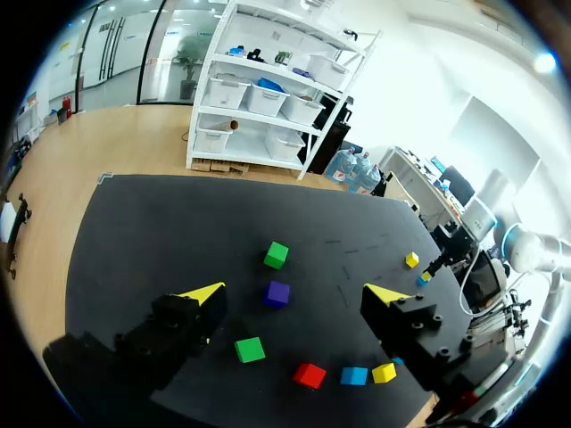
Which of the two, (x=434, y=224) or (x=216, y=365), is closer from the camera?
(x=216, y=365)

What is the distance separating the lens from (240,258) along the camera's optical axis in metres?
0.30

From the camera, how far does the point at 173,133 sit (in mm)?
1668

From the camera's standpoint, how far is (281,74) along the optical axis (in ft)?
3.58

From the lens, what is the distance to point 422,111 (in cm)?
216.4

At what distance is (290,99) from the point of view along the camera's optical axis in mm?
1370

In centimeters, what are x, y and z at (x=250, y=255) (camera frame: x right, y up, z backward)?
(-7.5, -6.4, -31.2)

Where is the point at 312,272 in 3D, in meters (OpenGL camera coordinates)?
(0.035, -0.102, -0.340)

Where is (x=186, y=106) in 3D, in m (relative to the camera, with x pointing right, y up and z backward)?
(-1.731, 1.788, -2.255)

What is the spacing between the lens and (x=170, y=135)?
63.70 inches

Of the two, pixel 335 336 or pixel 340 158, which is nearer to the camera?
pixel 335 336

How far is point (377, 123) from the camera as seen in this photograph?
230.8 centimetres

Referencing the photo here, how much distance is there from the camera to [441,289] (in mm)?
482

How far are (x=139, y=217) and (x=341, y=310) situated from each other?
405 millimetres

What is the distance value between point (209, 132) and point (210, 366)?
4.920 ft

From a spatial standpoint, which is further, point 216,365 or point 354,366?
point 354,366

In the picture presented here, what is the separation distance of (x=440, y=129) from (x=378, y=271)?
3665mm

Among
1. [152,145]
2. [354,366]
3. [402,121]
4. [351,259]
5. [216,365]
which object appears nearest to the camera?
[216,365]

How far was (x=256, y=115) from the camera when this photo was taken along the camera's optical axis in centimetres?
127.7

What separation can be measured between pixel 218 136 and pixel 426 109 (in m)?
3.11

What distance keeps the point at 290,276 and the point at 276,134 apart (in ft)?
5.32

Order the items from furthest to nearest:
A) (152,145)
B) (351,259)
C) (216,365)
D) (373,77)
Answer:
1. (373,77)
2. (152,145)
3. (351,259)
4. (216,365)

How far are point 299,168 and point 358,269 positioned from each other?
5.326 feet
